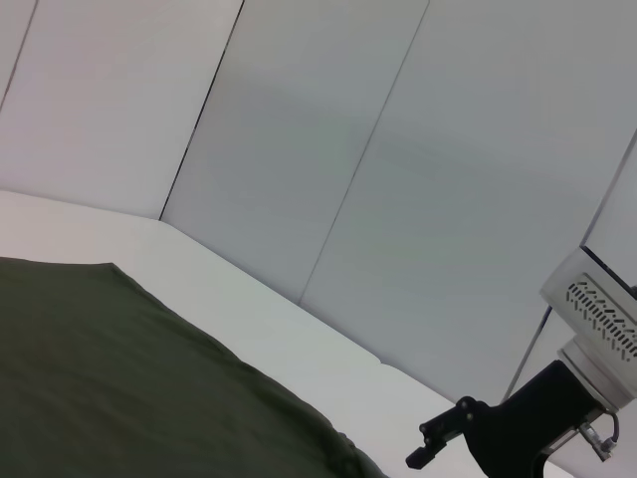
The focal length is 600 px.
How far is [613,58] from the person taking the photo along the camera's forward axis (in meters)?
0.818

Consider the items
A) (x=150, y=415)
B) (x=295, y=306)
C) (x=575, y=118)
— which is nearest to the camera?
(x=150, y=415)

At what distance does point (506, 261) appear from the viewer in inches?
34.09

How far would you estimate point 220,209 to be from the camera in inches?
45.11

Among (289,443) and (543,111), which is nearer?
(289,443)

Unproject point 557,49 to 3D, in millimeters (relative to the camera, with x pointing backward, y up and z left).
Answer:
(-857, 272, -343)

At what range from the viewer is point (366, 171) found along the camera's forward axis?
99.7 centimetres

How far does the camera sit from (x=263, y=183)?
1.102 meters

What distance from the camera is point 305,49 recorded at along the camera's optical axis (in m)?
1.080

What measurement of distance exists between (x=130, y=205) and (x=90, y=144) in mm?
154

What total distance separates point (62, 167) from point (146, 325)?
18.06 inches

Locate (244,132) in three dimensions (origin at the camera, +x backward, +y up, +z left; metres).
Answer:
(-1.133, 0.206, 0.127)

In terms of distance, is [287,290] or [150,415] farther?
[287,290]

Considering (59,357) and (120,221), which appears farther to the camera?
(120,221)

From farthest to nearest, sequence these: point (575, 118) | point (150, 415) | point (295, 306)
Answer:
1. point (295, 306)
2. point (575, 118)
3. point (150, 415)

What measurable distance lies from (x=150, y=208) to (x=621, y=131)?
0.819 m

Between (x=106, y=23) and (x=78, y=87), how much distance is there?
4.31 inches

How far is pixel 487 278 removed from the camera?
878 millimetres

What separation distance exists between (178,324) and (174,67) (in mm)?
578

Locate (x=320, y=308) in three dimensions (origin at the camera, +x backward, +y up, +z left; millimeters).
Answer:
(-1020, -109, -15)

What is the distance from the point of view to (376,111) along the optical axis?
997 millimetres

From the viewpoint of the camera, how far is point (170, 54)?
3.550 feet

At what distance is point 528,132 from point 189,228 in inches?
25.21
